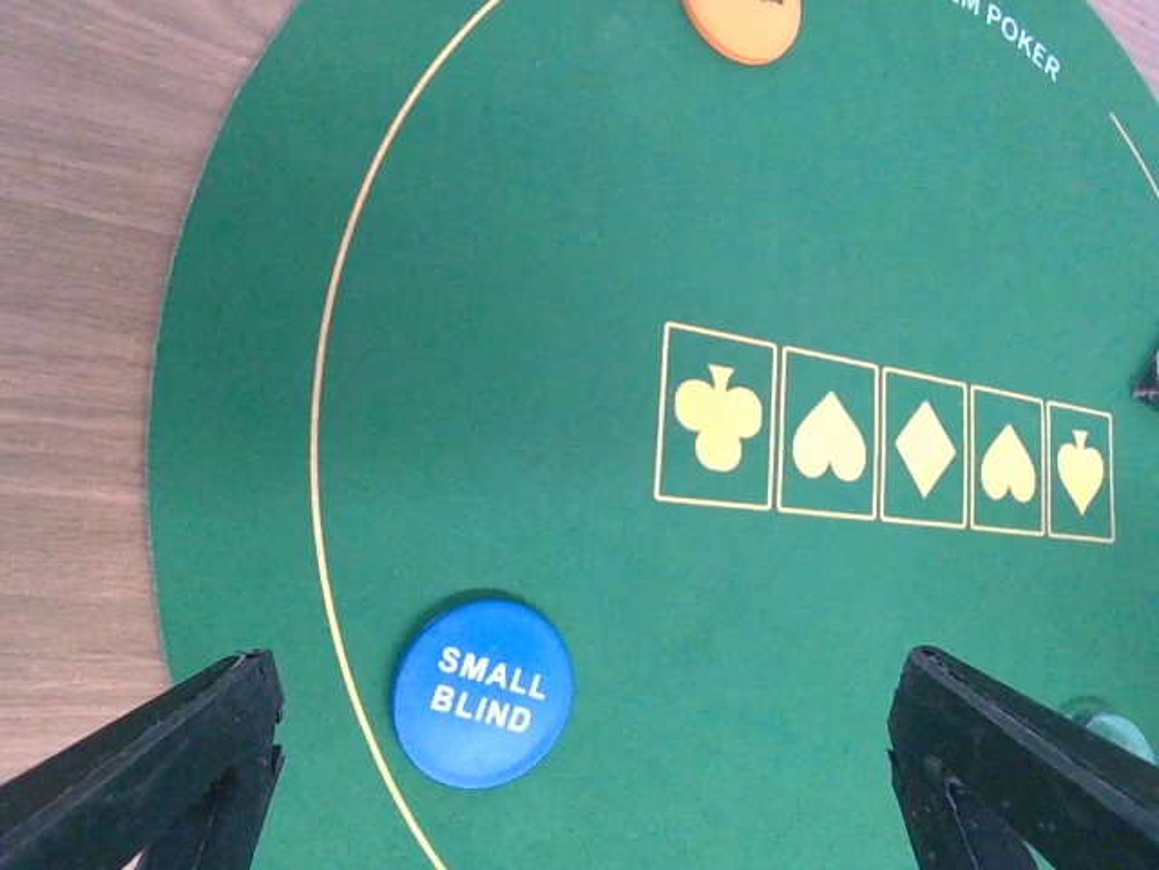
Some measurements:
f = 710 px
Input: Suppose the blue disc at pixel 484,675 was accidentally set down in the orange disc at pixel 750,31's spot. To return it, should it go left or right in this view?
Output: Left
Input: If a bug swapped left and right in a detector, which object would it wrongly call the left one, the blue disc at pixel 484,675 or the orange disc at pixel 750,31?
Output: The orange disc
